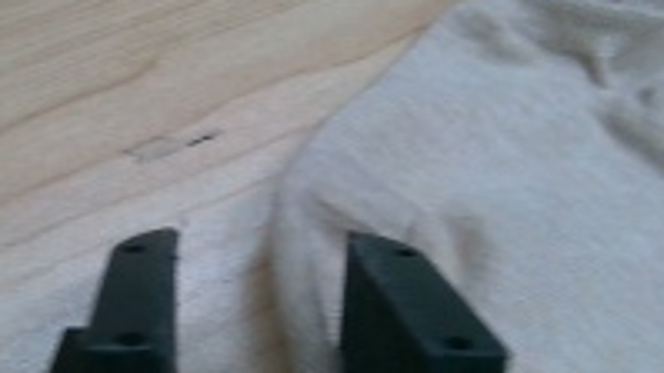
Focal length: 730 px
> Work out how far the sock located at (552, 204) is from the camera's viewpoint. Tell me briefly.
Roughly 5 inches from the viewpoint.
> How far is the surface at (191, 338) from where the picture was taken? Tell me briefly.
Looks like 4 inches.
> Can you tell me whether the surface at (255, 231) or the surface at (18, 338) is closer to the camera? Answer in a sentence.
The surface at (18, 338) is closer to the camera.
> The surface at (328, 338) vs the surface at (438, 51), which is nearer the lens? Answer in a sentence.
The surface at (328, 338) is closest.
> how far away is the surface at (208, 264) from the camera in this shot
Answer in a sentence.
That's 5 inches.
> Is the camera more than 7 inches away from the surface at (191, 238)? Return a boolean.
false
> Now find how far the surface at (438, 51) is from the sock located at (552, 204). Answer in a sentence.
That's roughly 2 inches.
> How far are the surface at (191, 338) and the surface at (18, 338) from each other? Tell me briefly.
Approximately 1 inch.
